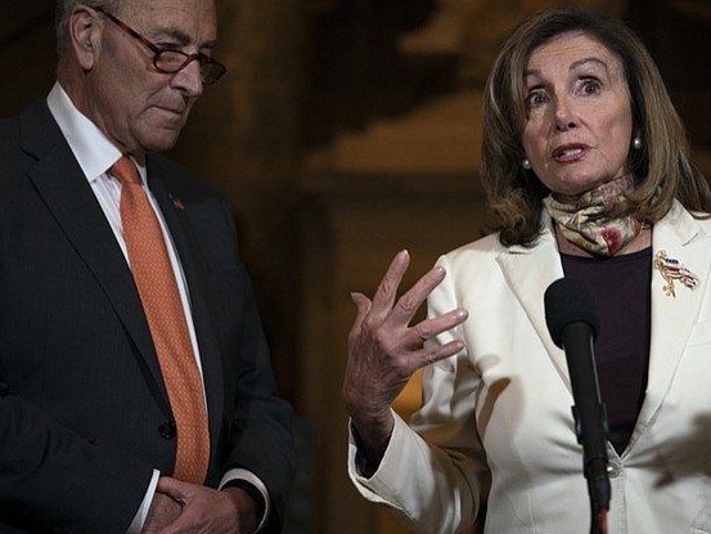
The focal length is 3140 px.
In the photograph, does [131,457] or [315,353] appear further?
[315,353]

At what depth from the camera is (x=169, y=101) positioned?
5.68 m

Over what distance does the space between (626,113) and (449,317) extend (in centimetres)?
90

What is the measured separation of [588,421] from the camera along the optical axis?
3.99m

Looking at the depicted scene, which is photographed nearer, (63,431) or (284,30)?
(63,431)

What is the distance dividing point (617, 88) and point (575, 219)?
0.84 feet

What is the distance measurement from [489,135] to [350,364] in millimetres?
1032

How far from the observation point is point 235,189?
42.5 ft

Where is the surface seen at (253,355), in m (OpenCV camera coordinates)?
(-0.20, 0.17, 6.15)

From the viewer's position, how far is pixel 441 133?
47.2 ft

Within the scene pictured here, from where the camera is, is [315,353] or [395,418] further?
[315,353]

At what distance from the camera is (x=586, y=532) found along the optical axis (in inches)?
193

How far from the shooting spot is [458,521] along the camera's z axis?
523 centimetres

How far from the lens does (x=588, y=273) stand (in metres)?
5.32

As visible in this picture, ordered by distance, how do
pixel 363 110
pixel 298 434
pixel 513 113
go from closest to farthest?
pixel 513 113
pixel 298 434
pixel 363 110

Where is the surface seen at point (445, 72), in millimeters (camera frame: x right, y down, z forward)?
(417, -899, 14551)

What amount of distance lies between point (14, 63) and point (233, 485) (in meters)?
9.78

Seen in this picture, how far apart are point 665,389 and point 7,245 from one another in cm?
114

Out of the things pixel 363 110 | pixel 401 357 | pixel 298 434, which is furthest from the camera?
pixel 363 110

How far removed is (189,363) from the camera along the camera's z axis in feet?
18.0

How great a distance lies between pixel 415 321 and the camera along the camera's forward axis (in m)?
11.1

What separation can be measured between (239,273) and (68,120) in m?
0.55

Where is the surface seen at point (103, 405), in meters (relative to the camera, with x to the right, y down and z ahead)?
(-0.42, 0.23, 5.28)
